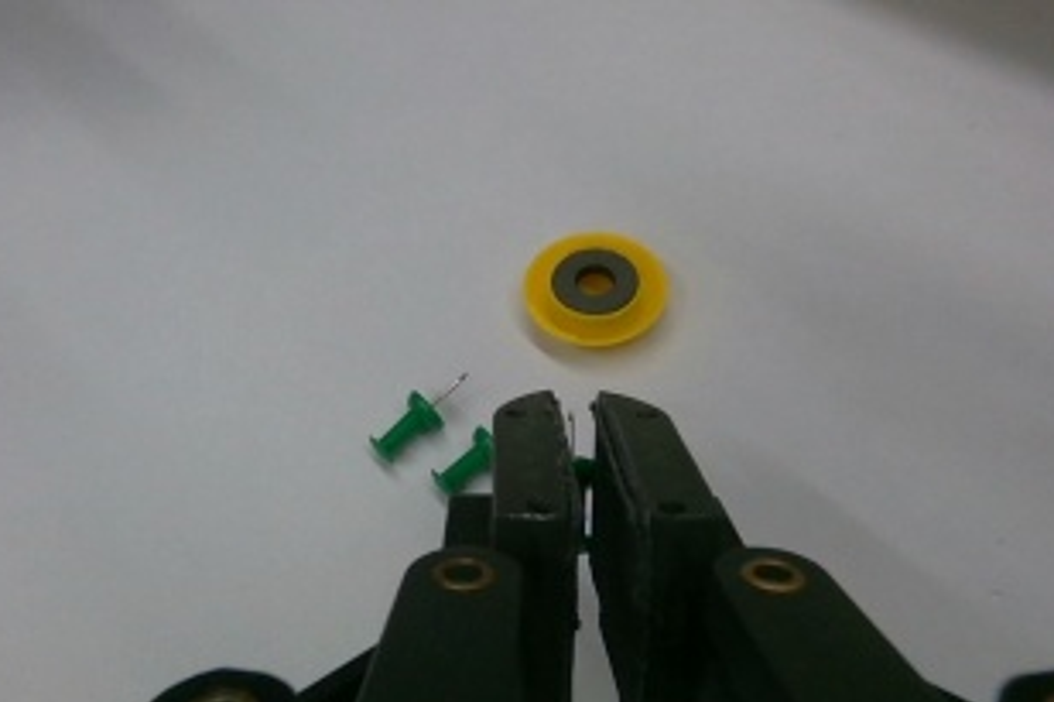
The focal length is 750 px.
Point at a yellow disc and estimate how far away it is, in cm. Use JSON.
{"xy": [597, 289], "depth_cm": 15.2}
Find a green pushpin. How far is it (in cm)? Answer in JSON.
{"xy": [419, 419], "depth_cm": 14.1}
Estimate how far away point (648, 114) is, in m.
0.184
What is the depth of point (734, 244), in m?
0.160
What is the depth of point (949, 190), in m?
0.163
